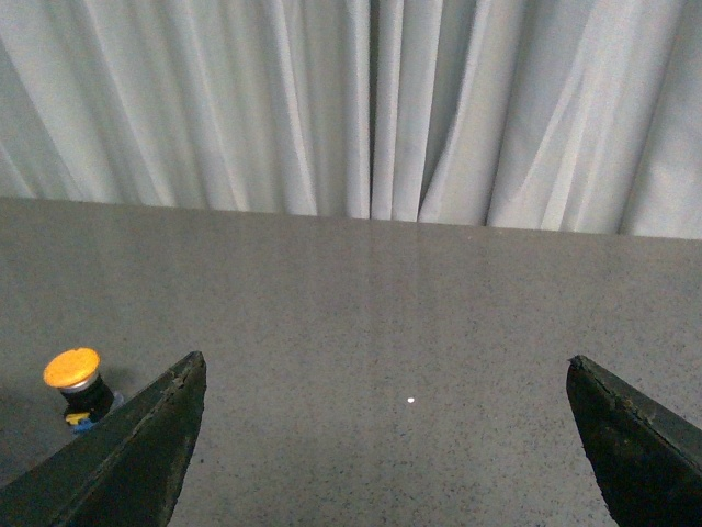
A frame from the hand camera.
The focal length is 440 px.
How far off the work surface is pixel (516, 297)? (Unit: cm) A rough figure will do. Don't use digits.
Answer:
zero centimetres
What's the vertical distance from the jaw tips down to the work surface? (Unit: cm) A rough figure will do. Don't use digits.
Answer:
twenty-four centimetres
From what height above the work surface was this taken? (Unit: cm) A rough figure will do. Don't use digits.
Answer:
thirty-one centimetres
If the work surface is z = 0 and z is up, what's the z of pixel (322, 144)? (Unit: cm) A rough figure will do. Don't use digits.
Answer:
twelve centimetres
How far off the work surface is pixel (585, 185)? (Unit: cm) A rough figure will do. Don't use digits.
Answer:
eight centimetres
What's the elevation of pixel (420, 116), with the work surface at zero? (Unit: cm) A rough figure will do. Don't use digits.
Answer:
seventeen centimetres
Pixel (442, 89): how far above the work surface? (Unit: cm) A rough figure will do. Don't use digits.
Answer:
twenty centimetres
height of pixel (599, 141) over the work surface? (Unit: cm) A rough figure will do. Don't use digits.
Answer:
fourteen centimetres
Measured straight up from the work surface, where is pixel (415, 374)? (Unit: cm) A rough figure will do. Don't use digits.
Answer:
zero centimetres
